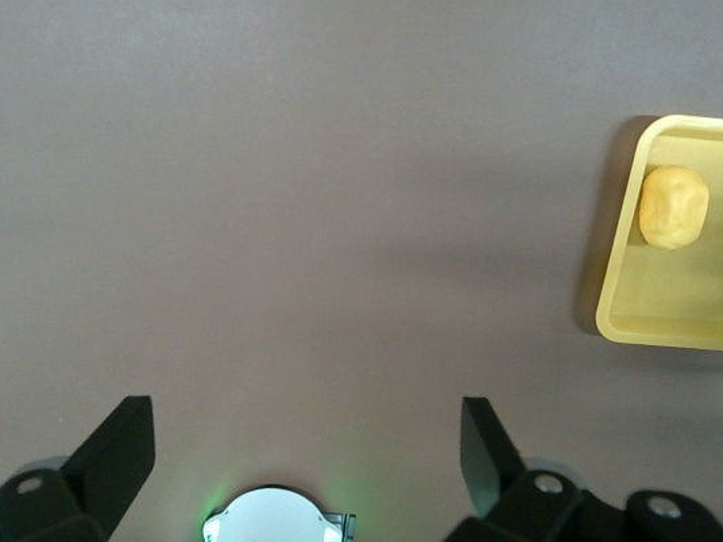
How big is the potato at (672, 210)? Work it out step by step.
Actual size ≈ 9.0 cm
Edges: (666, 249), (680, 166)
Apparent size = sqrt((680 - 666)^2 + (249 - 166)^2) = 84 px
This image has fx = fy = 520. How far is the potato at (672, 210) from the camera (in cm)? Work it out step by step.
Distance = focal length * actual size / apparent size = 520 * 9.0 / 84 = 55.7 cm
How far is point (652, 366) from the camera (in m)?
0.633
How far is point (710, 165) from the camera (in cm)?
56.6
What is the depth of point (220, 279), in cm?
61.2
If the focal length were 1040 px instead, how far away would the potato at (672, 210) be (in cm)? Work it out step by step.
Distance = focal length * actual size / apparent size = 1040 * 9.0 / 84 = 111.4 cm
